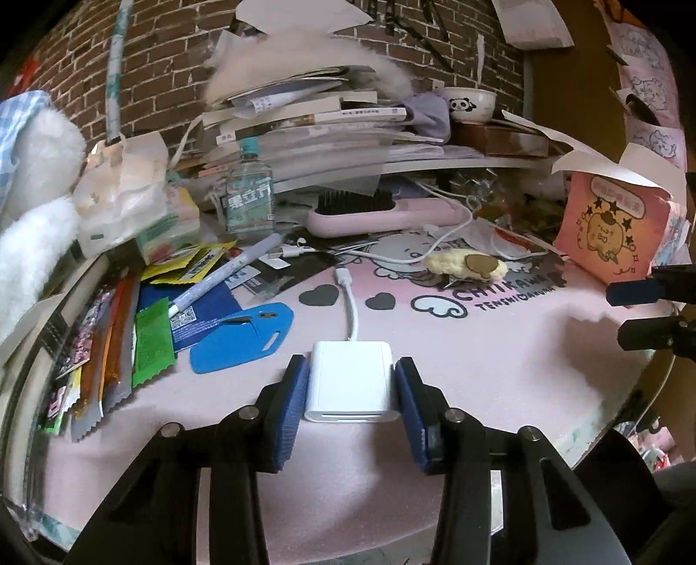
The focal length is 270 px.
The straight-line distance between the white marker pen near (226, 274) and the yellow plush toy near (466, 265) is 18.0 cm.
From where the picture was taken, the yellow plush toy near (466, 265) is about 17.7 cm away.
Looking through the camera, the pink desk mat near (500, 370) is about 13.0 cm away.
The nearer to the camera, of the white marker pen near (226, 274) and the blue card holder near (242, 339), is the blue card holder.
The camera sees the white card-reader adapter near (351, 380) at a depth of 11.4 cm.
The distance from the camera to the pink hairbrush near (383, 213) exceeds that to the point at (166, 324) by 12.7 cm.
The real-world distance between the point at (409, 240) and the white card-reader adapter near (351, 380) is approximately 19.2 cm.
